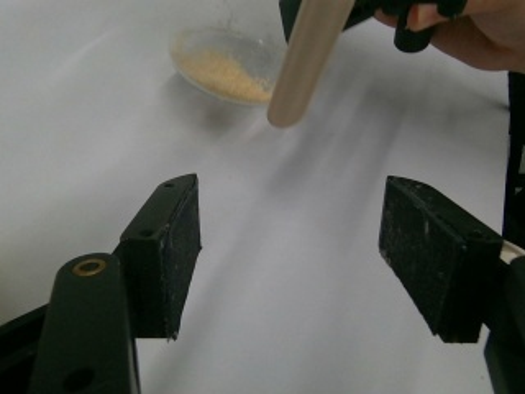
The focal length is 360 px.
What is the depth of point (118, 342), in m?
0.052
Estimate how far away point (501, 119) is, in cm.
32.1
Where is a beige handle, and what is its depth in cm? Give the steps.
Pixel: (296, 74)
Opposite edges: (287, 51), (323, 67)
Apparent size = √((323 − 287)² + (67 − 51)²) = 39 px
Actual size ≈ 1.5 cm
Distance from the camera = focal length × actual size / apparent size = 360 × 1.5 / 39 = 13.8 cm
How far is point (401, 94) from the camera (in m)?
0.292
